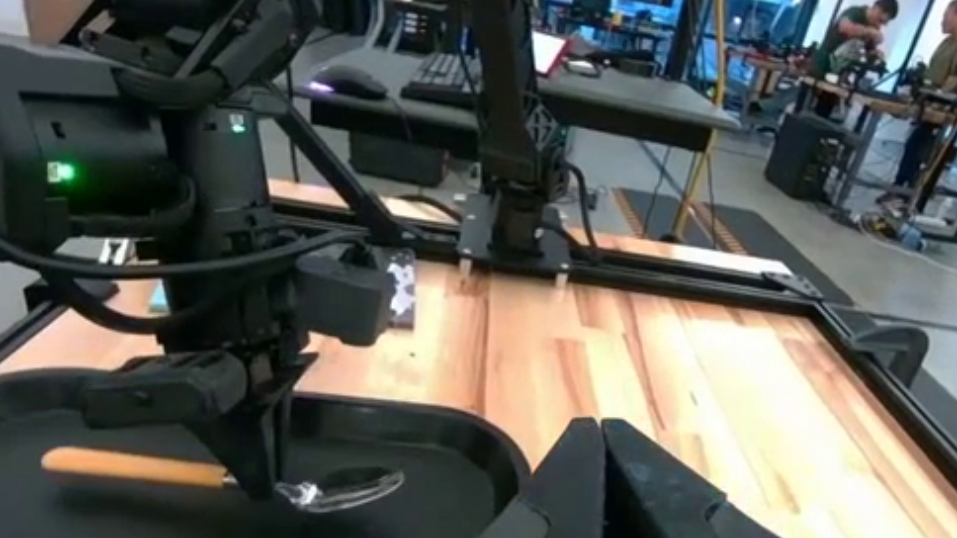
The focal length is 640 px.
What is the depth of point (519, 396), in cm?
51.4
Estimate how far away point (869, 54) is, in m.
4.222
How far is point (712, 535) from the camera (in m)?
0.066
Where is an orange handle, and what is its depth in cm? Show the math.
Pixel: (70, 459)
Endpoints: (44, 457), (223, 475)
Size in the image = sqrt((223 - 44)^2 + (475 - 457)^2) = 180 px
Actual size ≈ 9.3 cm
Distance from the camera = focal length * actual size / size in the image = 640 * 9.3 / 180 = 33.1 cm
